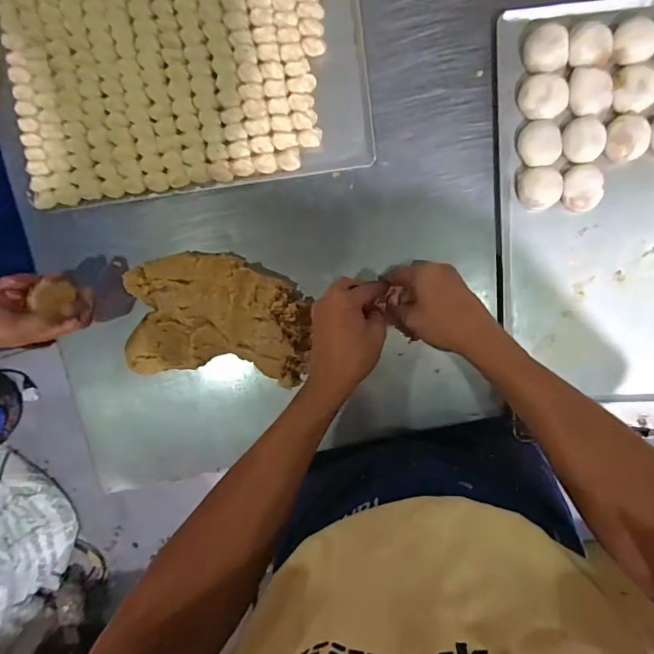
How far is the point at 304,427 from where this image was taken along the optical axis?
433mm

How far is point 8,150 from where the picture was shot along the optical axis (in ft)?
2.188

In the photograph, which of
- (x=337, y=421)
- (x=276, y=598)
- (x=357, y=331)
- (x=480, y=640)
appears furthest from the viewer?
(x=337, y=421)

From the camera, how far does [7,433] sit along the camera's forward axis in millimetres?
1765

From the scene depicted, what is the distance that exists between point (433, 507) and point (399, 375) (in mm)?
235

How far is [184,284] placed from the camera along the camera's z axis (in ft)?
1.913

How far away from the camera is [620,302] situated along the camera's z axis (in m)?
0.508

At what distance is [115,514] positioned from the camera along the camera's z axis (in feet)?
6.029

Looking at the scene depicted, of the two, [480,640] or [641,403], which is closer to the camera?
[480,640]

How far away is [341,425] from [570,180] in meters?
0.413

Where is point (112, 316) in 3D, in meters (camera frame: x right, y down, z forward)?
(-0.301, -0.016, 0.651)

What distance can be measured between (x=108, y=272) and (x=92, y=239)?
0.049 m

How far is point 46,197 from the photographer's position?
2.073ft

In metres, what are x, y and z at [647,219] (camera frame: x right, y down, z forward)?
(0.388, -0.130, 0.499)

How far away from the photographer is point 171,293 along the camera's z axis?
586mm

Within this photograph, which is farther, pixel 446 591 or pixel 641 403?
pixel 641 403

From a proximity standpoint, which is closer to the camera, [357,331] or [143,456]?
[357,331]

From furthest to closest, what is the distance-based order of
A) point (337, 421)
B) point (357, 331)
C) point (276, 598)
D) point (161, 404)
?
point (161, 404)
point (337, 421)
point (357, 331)
point (276, 598)

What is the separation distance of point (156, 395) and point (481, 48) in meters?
0.647

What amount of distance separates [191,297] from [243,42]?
0.330m

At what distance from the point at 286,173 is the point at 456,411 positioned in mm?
384

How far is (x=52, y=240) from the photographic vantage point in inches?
25.70

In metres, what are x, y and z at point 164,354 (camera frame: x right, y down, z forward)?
(-0.217, 0.037, 0.619)
